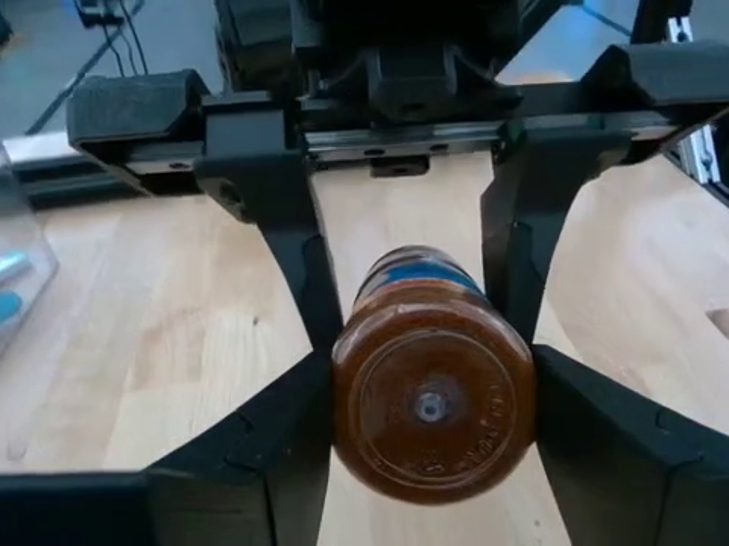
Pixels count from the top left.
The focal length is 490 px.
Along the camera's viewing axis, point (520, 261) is 132 mm out.
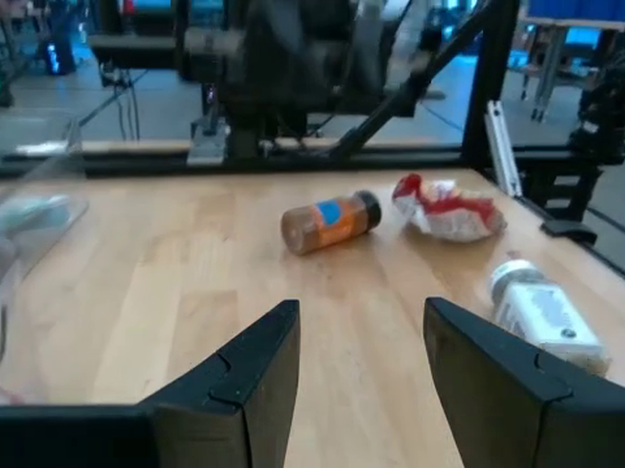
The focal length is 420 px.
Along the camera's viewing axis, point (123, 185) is 571 mm out.
